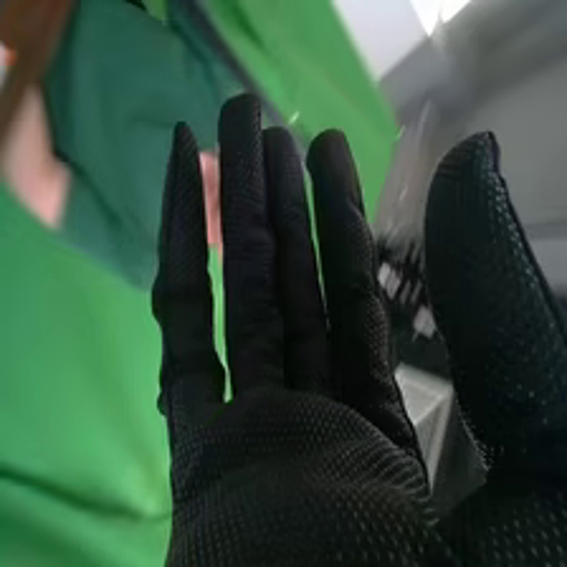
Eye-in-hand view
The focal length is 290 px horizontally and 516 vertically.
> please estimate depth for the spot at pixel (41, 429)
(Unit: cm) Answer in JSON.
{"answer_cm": 91.2}
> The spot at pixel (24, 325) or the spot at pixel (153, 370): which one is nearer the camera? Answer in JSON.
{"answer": "spot at pixel (24, 325)"}
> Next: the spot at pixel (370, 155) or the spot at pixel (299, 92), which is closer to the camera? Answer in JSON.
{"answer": "spot at pixel (299, 92)"}
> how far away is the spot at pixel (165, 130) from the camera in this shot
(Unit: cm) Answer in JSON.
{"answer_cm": 64.7}
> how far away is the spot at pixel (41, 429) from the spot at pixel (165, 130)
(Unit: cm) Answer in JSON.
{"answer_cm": 73.9}
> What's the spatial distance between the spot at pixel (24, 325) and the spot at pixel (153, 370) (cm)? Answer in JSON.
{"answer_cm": 38.8}
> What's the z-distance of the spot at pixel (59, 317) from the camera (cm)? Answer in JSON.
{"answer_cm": 91.8}
